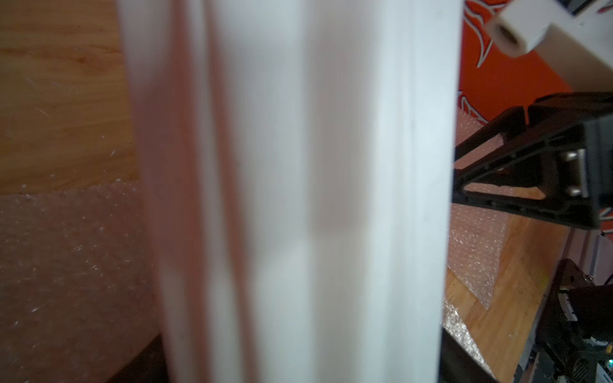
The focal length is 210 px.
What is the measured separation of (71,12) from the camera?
0.945 ft

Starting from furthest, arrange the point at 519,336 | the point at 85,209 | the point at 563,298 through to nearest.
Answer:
1. the point at 563,298
2. the point at 519,336
3. the point at 85,209

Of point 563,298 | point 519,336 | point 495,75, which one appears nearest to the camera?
point 519,336

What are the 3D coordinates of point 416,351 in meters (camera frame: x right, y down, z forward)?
(0.032, 0.047, 0.065)

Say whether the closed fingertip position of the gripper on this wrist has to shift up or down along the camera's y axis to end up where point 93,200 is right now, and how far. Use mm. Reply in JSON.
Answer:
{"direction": "up", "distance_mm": 38}

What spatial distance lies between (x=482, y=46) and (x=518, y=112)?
544 mm

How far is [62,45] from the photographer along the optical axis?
10.18 inches

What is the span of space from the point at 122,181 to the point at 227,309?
196 mm

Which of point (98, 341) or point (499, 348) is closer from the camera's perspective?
point (98, 341)

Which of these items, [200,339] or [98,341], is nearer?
[200,339]

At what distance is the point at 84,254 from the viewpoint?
0.17 metres

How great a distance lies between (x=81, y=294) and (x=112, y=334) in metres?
0.04

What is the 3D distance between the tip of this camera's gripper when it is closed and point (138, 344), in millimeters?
153

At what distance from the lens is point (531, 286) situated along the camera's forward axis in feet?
1.03

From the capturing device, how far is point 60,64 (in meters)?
0.25

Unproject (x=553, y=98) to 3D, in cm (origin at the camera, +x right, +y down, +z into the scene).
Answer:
(18.1, -6.1, 15.8)

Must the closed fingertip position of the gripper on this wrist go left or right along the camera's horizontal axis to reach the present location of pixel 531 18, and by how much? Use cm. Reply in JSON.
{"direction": "right", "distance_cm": 14.6}

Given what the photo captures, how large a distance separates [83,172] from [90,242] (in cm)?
6.7

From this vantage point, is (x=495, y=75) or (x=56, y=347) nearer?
(x=56, y=347)

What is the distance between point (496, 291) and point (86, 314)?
0.43 m

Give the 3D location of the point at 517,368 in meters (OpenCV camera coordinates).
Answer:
(0.238, 0.196, 0.245)

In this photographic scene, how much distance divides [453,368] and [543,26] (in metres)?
0.20

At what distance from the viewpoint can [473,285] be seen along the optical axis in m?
0.28

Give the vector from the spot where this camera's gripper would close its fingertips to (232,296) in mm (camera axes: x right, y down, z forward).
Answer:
(-22, -21, -34)

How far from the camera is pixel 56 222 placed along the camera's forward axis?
6.93 inches

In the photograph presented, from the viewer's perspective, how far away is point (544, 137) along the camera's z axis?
0.14 m

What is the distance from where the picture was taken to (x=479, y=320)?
0.26 meters
